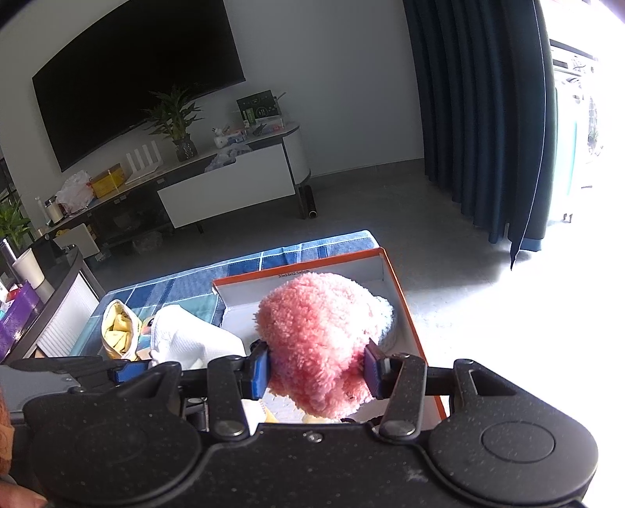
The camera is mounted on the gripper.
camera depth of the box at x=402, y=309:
273 millimeters
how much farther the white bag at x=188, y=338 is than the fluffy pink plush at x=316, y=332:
77 millimeters
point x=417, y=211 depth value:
1226 millimeters
